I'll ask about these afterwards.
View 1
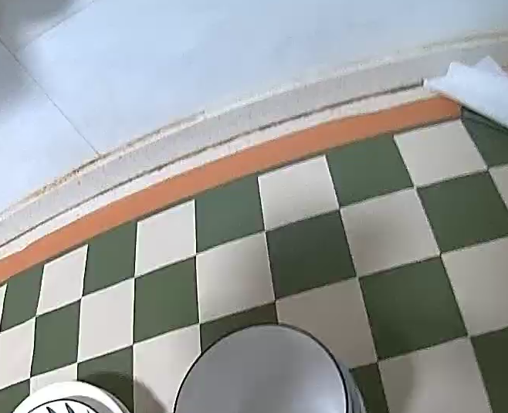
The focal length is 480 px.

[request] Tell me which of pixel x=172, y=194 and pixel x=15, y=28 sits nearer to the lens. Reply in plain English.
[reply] Looking at pixel x=172, y=194 and pixel x=15, y=28, the camera sits closer to pixel x=15, y=28.
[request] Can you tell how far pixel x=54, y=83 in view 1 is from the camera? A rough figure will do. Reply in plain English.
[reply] Measured from the camera, pixel x=54, y=83 in view 1 is 51 cm away.
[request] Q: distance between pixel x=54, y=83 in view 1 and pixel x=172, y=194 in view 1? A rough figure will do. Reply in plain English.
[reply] As the crow flies, pixel x=54, y=83 in view 1 to pixel x=172, y=194 in view 1 is 20 cm.
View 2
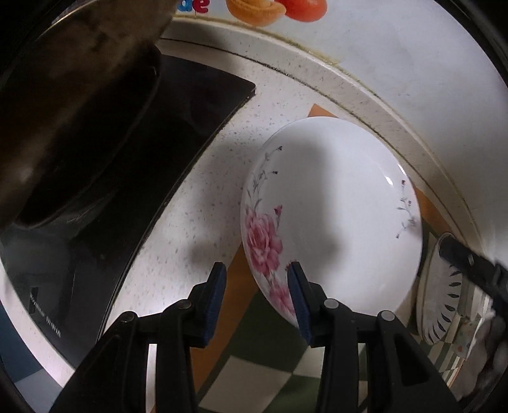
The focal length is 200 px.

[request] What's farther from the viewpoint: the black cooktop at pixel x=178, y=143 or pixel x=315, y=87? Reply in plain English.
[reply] Of the black cooktop at pixel x=178, y=143 and pixel x=315, y=87, the one sitting further away is pixel x=315, y=87.
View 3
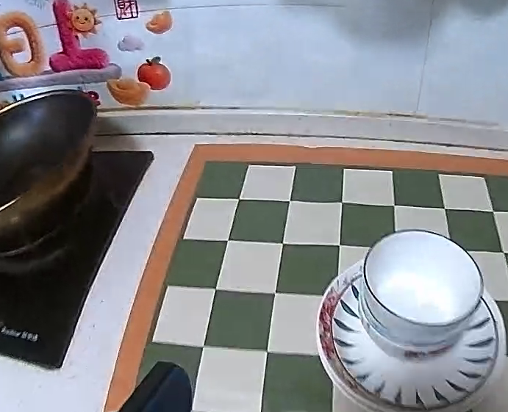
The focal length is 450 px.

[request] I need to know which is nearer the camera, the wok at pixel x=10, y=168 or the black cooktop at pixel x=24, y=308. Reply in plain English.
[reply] Of the two, the wok at pixel x=10, y=168 and the black cooktop at pixel x=24, y=308, the one nearest the camera is the black cooktop.
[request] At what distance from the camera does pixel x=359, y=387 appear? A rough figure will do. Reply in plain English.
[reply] Pixel x=359, y=387 is at a depth of 41 cm.
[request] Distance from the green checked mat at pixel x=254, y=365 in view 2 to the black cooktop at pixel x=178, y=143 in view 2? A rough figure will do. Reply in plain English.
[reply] The green checked mat at pixel x=254, y=365 in view 2 lies at a distance from the black cooktop at pixel x=178, y=143 in view 2 of about 26 cm.
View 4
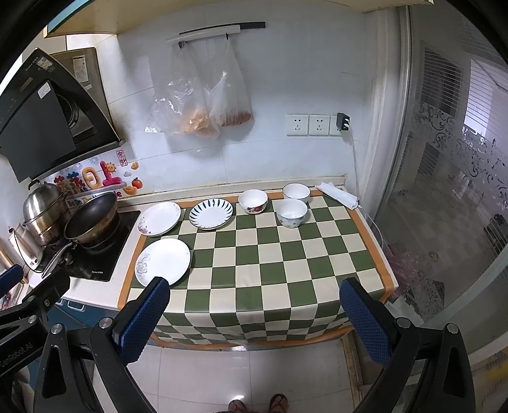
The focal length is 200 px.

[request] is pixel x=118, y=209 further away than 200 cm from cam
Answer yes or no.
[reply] No
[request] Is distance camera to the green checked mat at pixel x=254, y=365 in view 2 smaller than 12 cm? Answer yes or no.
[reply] No
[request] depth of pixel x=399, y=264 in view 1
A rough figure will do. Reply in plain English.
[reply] Seen from the camera, pixel x=399, y=264 in view 1 lies at a depth of 40 cm.
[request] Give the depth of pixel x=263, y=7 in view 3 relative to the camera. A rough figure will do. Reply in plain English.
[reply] Pixel x=263, y=7 in view 3 is at a depth of 64 cm.
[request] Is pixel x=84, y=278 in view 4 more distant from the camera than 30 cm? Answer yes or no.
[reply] Yes
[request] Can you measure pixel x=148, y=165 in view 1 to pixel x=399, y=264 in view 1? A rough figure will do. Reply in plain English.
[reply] Measured point to point, pixel x=148, y=165 in view 1 and pixel x=399, y=264 in view 1 are 34 cm apart.
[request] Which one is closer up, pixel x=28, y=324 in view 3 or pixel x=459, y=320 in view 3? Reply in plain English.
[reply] Between pixel x=28, y=324 in view 3 and pixel x=459, y=320 in view 3, the one that comes first in depth is pixel x=459, y=320 in view 3.
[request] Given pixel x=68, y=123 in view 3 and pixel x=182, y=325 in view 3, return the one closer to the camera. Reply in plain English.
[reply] For pixel x=68, y=123 in view 3 versus pixel x=182, y=325 in view 3, closer to the camera is pixel x=182, y=325 in view 3.
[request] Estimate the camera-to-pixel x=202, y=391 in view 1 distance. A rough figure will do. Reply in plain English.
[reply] The depth of pixel x=202, y=391 in view 1 is 29 cm.
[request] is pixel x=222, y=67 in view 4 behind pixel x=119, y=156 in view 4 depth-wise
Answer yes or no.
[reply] No
